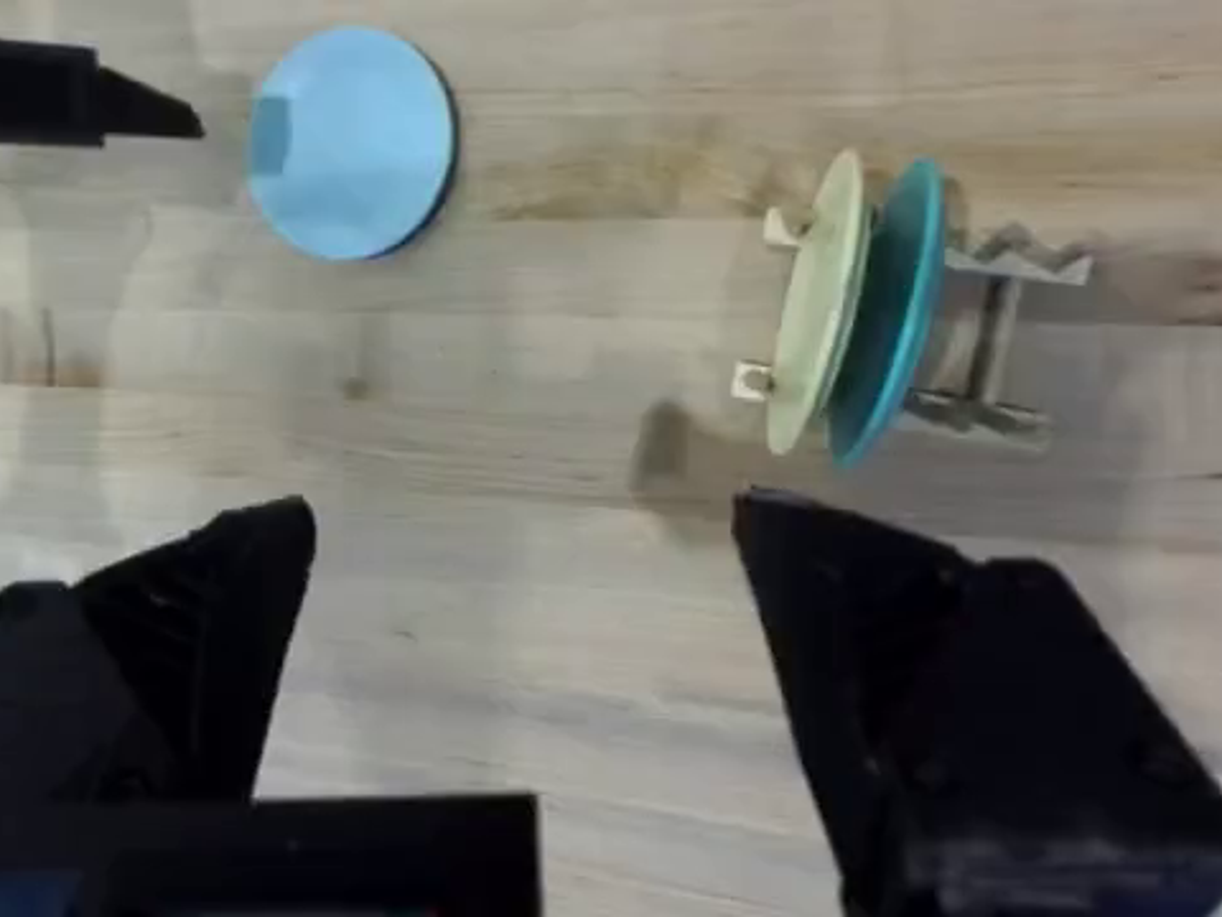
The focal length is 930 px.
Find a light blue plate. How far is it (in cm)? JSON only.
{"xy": [350, 149], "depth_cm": 47.0}
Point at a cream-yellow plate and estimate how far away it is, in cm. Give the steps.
Pixel: (826, 276)
Edges: (786, 452), (855, 154)
Size in pixels = √((855 − 786)² + (452 − 154)²) = 306 px
Actual size ≈ 10.4 cm
Distance from the camera = focal length × actual size ÷ size in pixels = 930 × 10.4 ÷ 306 = 31.6 cm
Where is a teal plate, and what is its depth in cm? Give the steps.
Pixel: (905, 245)
Edges: (854, 463), (932, 165)
Size in pixels = √((932 − 854)² + (463 − 165)²) = 308 px
Actual size ≈ 10.1 cm
Distance from the camera = focal length × actual size ÷ size in pixels = 930 × 10.1 ÷ 308 = 30.5 cm
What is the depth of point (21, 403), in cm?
55.5
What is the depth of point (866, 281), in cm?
34.0
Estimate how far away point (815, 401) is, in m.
0.307
